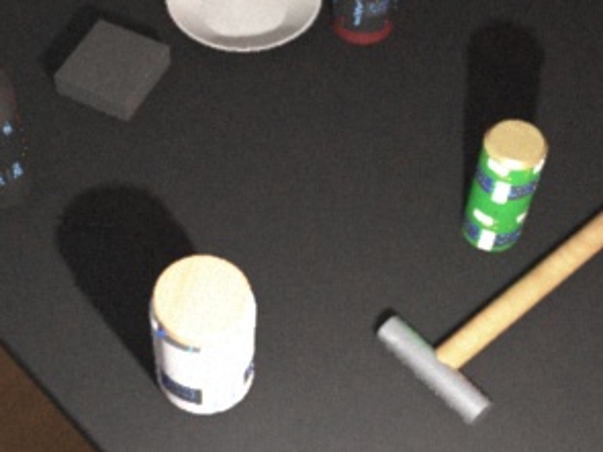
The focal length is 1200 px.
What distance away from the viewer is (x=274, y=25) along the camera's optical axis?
129.0 centimetres

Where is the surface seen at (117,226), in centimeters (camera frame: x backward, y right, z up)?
(-113.5, -17.5, 0.0)

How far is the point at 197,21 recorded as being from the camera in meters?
1.284

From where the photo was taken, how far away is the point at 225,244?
3.719 feet

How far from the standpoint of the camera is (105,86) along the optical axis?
1.201 meters

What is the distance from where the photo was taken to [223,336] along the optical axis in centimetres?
93.4

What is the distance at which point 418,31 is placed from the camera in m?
1.298

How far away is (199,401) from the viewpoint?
39.80 inches

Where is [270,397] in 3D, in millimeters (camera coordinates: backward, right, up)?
(-1047, -27, -149)

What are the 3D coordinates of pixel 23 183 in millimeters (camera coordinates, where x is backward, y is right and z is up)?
(-1135, -267, 41)

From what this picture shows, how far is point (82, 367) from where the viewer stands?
105.3 centimetres

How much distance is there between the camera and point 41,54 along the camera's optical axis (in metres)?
1.260
